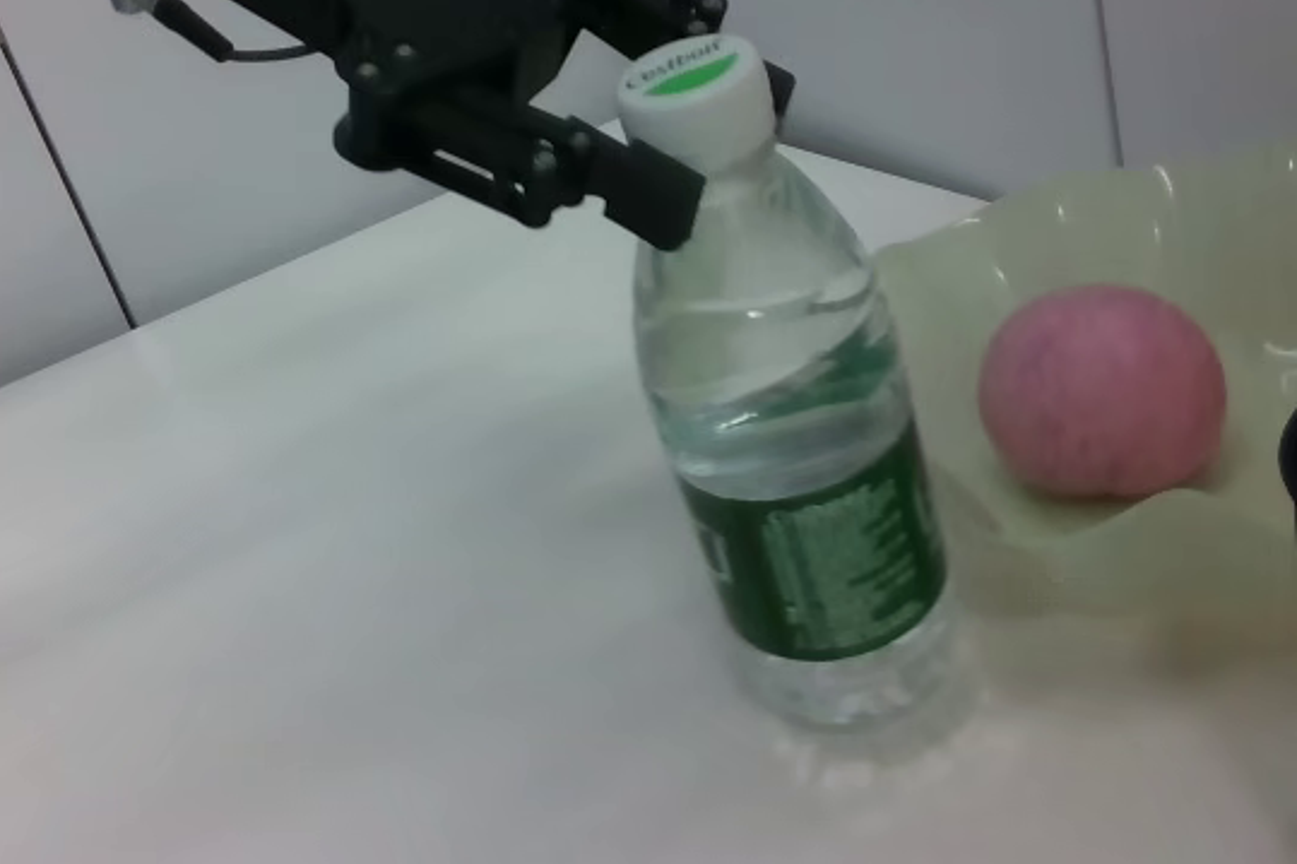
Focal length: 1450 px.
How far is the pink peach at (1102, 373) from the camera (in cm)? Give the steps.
Real size ≈ 6.0 cm
Edges: (1102, 285), (1102, 496)
Size in the image = 496 − 285 = 211 px
Distance = focal length × real size ÷ size in the image = 1450 × 6.0 ÷ 211 = 41.2 cm
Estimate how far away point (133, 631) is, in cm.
52.9
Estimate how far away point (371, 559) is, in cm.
52.6
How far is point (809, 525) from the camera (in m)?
0.343
